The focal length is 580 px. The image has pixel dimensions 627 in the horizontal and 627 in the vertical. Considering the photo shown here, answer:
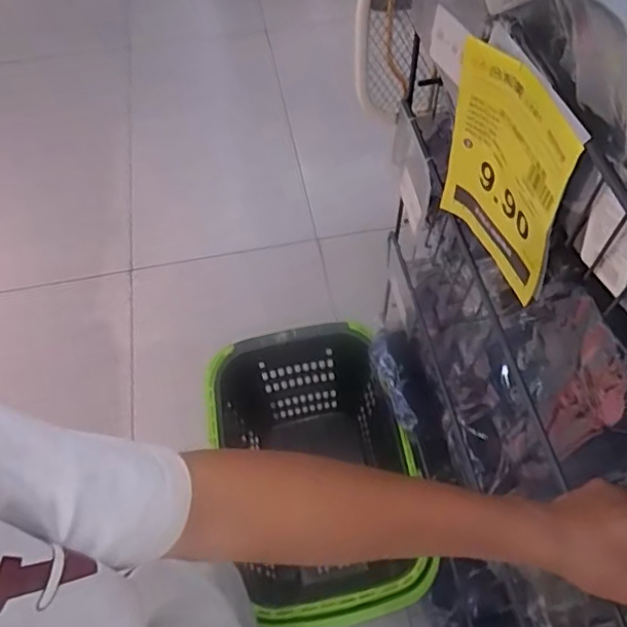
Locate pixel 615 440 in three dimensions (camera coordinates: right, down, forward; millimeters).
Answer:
(279, 115, 542)

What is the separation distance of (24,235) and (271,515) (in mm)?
2003

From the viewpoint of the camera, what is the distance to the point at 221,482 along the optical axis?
41.0cm

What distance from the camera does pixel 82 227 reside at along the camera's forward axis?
208.1 cm

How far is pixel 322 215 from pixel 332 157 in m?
0.263

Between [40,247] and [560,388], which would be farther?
[40,247]

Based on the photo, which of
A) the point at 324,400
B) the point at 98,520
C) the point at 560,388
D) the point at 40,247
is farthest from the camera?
the point at 40,247

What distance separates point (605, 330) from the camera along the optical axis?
53.3cm

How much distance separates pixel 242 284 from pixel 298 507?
154.1 cm

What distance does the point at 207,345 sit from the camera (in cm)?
179.8

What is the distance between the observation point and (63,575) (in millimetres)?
295

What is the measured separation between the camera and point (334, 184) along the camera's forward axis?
6.816 ft

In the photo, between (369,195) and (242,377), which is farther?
(369,195)

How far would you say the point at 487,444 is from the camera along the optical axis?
0.854 m

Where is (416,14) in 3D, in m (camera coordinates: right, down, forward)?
(0.120, -0.348, 0.637)

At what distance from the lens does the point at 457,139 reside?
504 mm

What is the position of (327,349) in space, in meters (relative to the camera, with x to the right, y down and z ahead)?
(0.032, 0.076, 1.301)

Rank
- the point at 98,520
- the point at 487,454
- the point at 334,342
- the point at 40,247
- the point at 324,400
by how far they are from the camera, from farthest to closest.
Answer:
the point at 40,247
the point at 324,400
the point at 334,342
the point at 487,454
the point at 98,520

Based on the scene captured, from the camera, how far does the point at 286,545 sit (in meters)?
0.409

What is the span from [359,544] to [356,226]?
1.609 m

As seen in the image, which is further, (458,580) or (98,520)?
(458,580)

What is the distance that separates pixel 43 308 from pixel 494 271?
1.556 metres

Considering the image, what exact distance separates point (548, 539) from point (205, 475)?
0.805 feet
